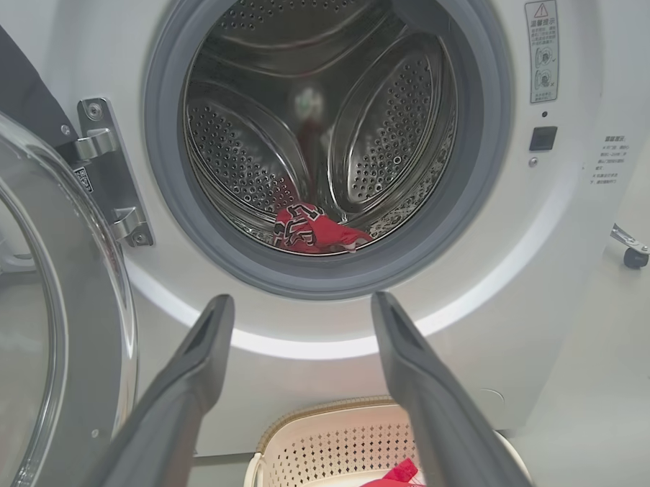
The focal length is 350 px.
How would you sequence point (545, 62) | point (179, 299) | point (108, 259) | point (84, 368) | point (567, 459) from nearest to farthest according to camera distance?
point (108, 259), point (84, 368), point (545, 62), point (179, 299), point (567, 459)

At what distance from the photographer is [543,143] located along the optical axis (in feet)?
1.08

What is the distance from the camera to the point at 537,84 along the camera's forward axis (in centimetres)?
30.2

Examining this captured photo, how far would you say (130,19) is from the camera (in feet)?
0.80

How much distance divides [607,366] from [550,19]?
663 millimetres

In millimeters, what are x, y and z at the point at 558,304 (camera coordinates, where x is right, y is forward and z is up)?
(255, 406, -68)

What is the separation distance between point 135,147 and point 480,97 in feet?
0.97

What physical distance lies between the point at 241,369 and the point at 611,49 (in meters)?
0.46

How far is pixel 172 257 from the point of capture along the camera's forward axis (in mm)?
346

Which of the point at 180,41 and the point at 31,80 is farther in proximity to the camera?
the point at 180,41

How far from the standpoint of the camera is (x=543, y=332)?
16.77 inches

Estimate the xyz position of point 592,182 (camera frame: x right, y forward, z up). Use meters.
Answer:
(0.241, 0.334, 0.055)

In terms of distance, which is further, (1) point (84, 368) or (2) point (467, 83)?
(2) point (467, 83)

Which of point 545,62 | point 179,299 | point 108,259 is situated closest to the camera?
point 108,259

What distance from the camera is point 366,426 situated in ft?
1.49

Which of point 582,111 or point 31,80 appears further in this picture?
point 582,111

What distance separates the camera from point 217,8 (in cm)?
24.9

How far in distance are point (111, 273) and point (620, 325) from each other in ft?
3.13

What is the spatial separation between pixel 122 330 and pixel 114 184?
0.528ft

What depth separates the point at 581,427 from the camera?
567mm

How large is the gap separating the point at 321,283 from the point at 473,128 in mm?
209

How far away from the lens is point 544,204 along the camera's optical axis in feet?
1.17

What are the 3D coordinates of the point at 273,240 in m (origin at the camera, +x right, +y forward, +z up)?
(-0.068, 0.448, 0.002)
